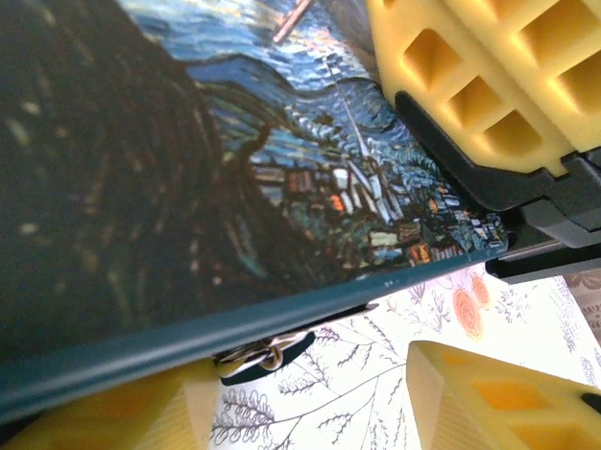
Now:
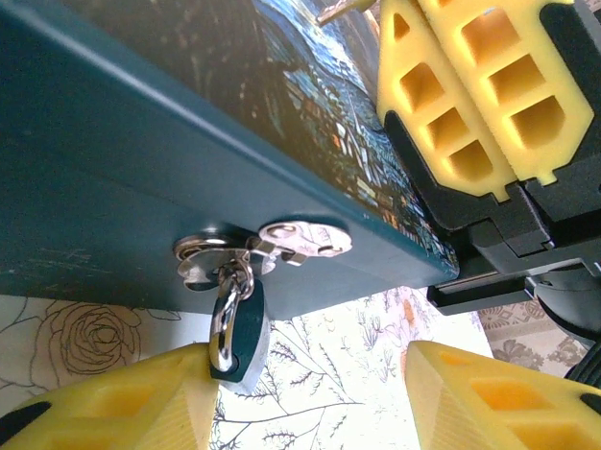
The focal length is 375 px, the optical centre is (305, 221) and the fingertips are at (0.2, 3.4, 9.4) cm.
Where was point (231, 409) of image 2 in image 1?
[280, 408]
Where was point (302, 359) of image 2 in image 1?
[347, 335]
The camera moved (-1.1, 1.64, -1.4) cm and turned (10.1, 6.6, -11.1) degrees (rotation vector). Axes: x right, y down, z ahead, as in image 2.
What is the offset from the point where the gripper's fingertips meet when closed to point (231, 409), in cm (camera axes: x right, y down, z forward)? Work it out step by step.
Same point in image 1: (280, 408)
Lens distortion: small
Without the rotation = (280, 408) rotated by (-10.1, -6.6, 11.1) degrees = (183, 490)
Shift in y = 490 - 409 = 81 px
Pixels from centre = 490 - 221 = 269 px
Depth = (focal length × move down - pixels from centre × move ahead) / shift = (375 × 1.64 - 269 × (-1.4)) / 81 = (615 - (-376.6)) / 81 = 991.6 / 81 = 12.2 cm
Right of the camera = (x - centre x) × depth / focal length = (231 - 305) × 12.2 / 375 = -2.4 cm
Down from the camera = (y - centre y) × depth / focal length = (409 - 221) × 12.2 / 375 = 6.1 cm
Offset = (right, down, depth) - fingertips = (-2.4, 6.1, 12.2) - (0.2, 3.4, 9.4) = (-2.6, 2.7, 2.8) cm
Between the fingers? no
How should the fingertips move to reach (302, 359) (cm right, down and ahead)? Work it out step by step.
Same point in image 1: (347, 335)
Lens distortion: small
Without the rotation = (347, 335) rotated by (-10.1, -6.6, 11.1) degrees = (274, 414)
Shift in y = 414 - 359 = 55 px
Pixels from centre = 414 - 221 = 193 px
Depth = (focal length × move down - pixels from centre × move ahead) / shift = (375 × 1.64 - 193 × (-1.4)) / 55 = (615 - (-270.2)) / 55 = 885.2 / 55 = 16.1 cm
Right of the camera = (x - centre x) × depth / focal length = (302 - 305) × 16.1 / 375 = -0.1 cm
Down from the camera = (y - centre y) × depth / focal length = (359 - 221) × 16.1 / 375 = 5.9 cm
Offset = (right, down, depth) - fingertips = (-0.1, 5.9, 16.1) - (0.2, 3.4, 9.4) = (-0.3, 2.5, 6.7) cm
Between the fingers? no
